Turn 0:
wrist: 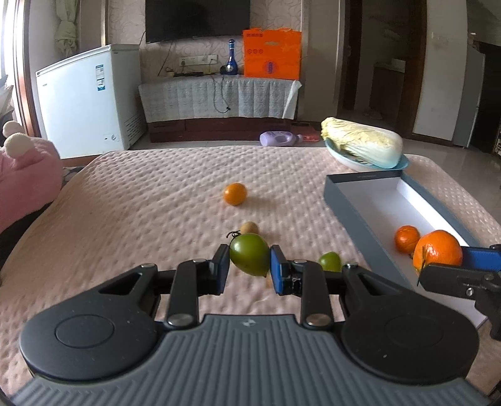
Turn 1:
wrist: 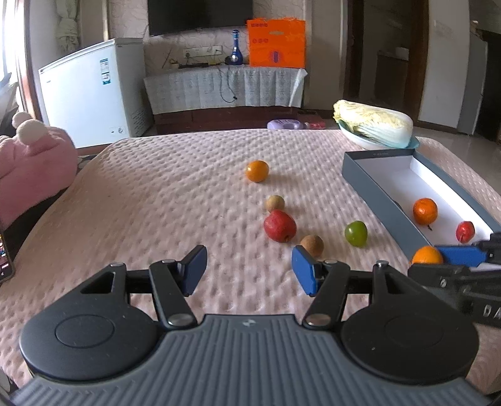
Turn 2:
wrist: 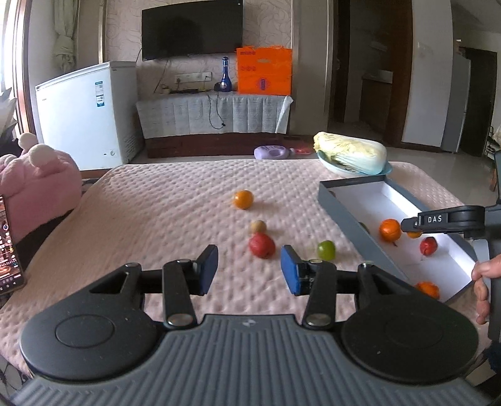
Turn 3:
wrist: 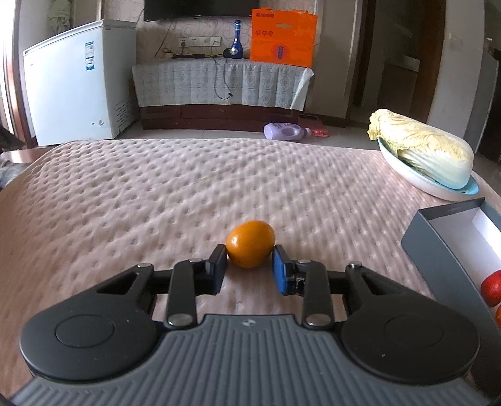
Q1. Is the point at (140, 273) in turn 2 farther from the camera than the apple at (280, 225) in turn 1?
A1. no

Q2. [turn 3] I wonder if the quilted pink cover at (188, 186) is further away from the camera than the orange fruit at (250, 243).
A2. yes

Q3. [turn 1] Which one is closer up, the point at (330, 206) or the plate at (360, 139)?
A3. point at (330, 206)

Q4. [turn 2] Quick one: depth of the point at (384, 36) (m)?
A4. 2.5

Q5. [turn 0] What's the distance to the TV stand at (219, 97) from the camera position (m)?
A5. 1.6

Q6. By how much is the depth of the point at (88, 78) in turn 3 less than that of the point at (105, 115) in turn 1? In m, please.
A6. 0.3

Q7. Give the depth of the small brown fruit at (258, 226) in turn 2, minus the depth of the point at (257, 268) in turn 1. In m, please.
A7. 0.1

